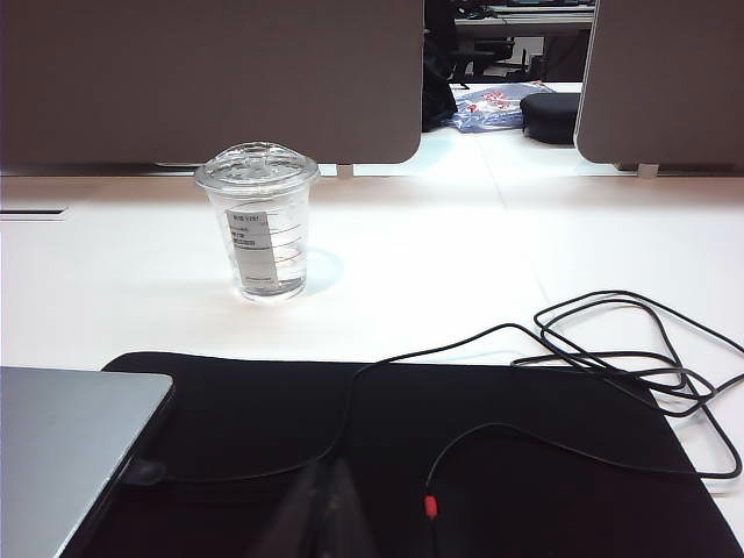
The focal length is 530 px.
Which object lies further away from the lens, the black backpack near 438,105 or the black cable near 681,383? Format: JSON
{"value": "black backpack"}
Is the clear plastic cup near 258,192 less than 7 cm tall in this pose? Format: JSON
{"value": false}
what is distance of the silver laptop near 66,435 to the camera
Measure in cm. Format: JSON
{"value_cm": 28.7}
